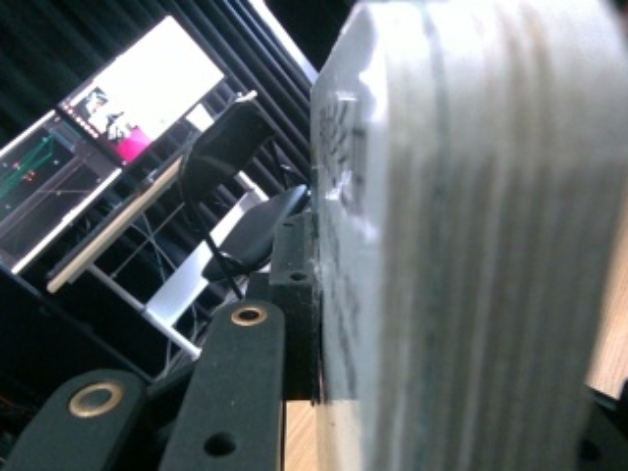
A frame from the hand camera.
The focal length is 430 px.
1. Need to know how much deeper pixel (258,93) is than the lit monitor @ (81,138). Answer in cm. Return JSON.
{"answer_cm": 66}
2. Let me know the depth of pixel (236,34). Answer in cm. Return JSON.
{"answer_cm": 237}
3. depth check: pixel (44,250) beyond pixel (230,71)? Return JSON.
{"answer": false}
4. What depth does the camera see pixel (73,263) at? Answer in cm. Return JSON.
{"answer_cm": 140}
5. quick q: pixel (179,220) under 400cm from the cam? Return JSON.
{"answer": true}
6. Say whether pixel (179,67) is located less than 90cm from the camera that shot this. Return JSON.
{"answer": false}
